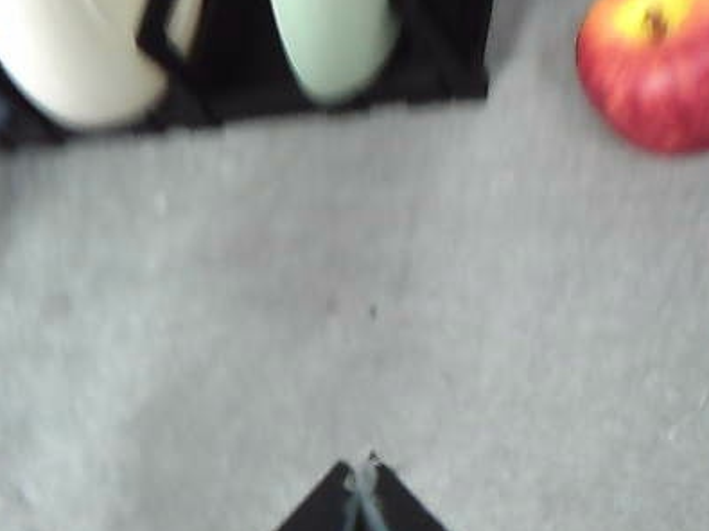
> The apple at 679,47 is the target. How far do I shift sideways and vertically to align?
Right 109 mm, then up 59 mm.
> In the direction the gripper is pointing, how far off is the apple at 679,47?
185 mm.
